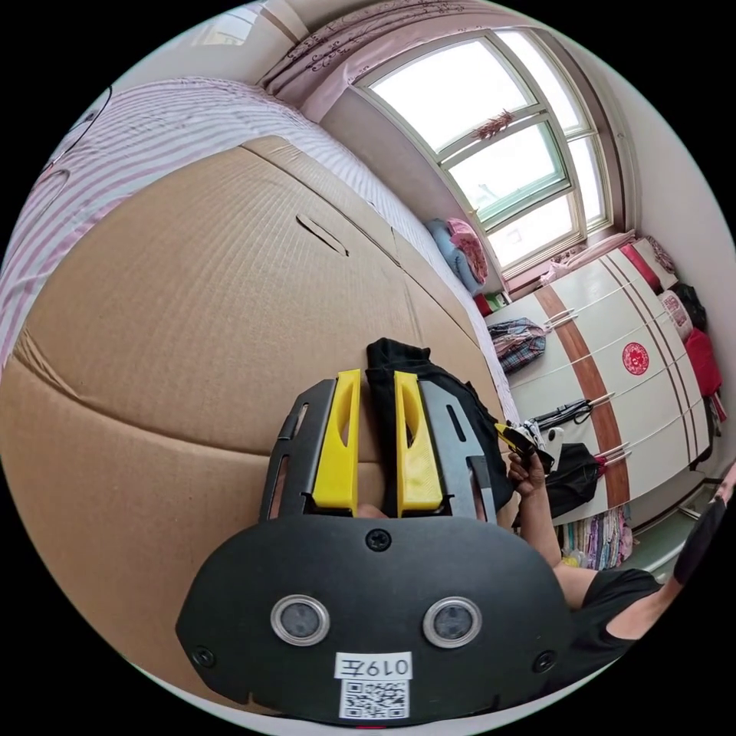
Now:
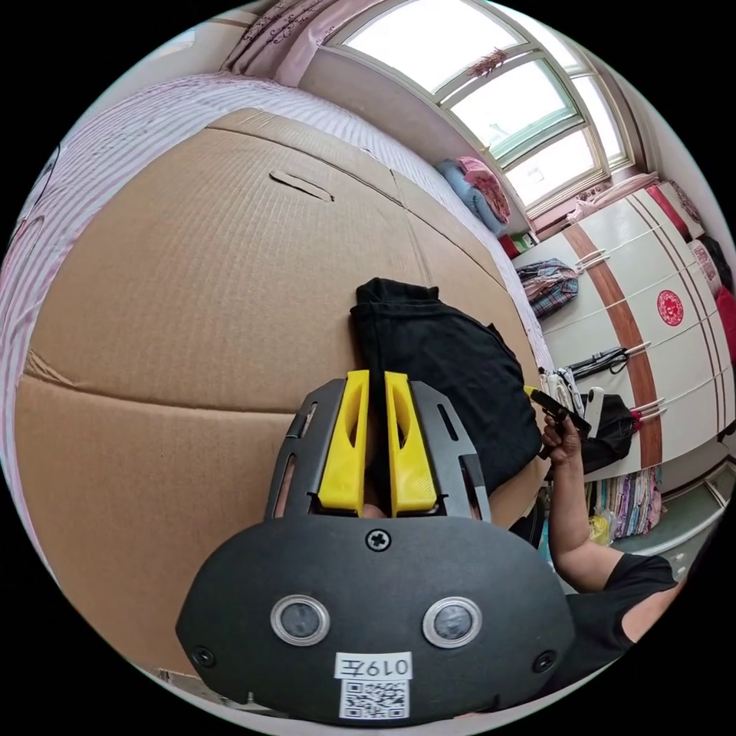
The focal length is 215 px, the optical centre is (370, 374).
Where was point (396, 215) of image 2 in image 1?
[395, 275]
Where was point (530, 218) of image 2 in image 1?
[505, 279]
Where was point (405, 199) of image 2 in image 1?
[402, 259]
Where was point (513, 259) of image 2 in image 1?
[485, 317]
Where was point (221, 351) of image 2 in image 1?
[254, 394]
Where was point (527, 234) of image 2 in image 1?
[501, 294]
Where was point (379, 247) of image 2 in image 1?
[383, 307]
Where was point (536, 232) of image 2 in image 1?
[509, 292]
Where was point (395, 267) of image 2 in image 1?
[395, 326]
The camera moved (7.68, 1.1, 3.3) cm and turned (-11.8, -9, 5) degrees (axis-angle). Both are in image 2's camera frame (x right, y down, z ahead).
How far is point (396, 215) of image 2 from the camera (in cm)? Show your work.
Same point in image 1: (395, 275)
Lens distortion: too large to triangulate
Depth by eye ≈ 59.8 cm
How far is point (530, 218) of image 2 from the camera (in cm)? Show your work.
Same point in image 1: (505, 279)
Lens distortion: too large to triangulate
Depth by eye ≈ 286.5 cm
